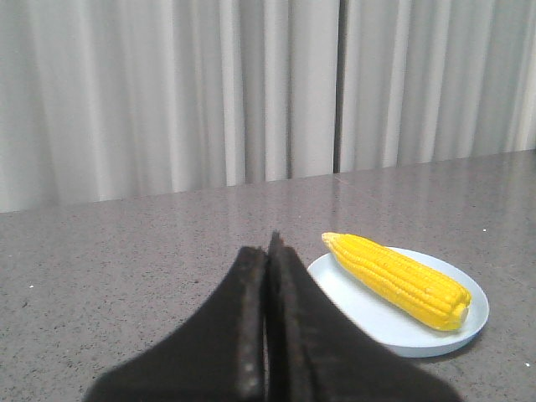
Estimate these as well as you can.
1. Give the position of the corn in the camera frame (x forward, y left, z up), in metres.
[0.380, -0.150, -0.106]
